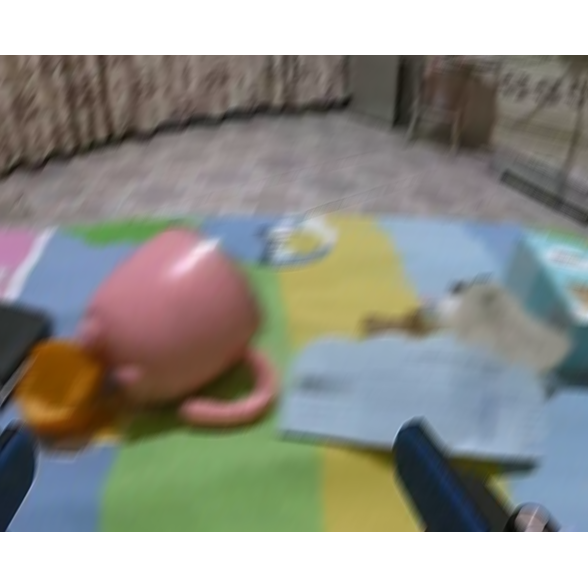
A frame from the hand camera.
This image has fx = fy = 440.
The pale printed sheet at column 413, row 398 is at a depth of 19.6 cm.
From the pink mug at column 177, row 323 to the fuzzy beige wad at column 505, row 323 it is 19.2 cm.
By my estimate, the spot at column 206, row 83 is 223.4 cm from the camera.
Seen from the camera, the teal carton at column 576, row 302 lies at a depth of 24.1 cm.
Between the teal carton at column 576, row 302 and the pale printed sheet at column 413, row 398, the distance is 14.2 cm.
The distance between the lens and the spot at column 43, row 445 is 18.1 cm.
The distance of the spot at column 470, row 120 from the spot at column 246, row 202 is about 161.2 cm.
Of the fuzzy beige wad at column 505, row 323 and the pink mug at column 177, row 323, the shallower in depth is the pink mug.
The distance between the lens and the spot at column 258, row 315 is 21.4 cm.
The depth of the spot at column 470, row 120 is 231.3 cm.
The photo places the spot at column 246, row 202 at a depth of 154.2 cm.
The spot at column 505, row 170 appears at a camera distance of 199.2 cm.
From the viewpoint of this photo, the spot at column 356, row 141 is 225.6 cm away.
